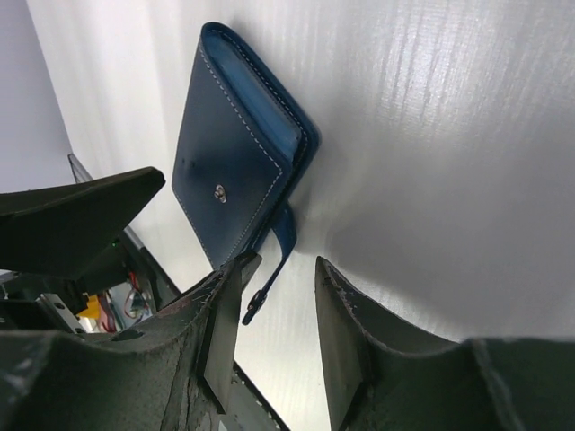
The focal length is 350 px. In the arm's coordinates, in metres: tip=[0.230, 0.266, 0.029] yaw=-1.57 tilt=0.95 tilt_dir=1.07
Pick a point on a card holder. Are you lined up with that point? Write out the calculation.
Card holder: at (248, 143)
Where the gripper would land, going straight down: (312, 250)
Offset right in the image ≈ -0.020 m
Offset up in the image ≈ 0.048 m
Image right, in the arm's axes = (cos(yaw), sin(yaw)) = (cos(-1.57), sin(-1.57)) = (0.001, -1.000)
Image up, in the arm's axes = (-sin(yaw), cos(yaw)) = (1.000, 0.001)
Move = offset right · image right + offset up · image up = -0.020 · (0.001, -1.000) + 0.048 · (1.000, 0.001) = (0.048, 0.020) m
Target = tip + move = (0.230, 0.266) + (0.048, 0.020) = (0.278, 0.286) m
Length of the move = √(0.048² + 0.020²) = 0.052 m
Lined up (within 0.02 m)? 0.052 ≥ 0.02, so no
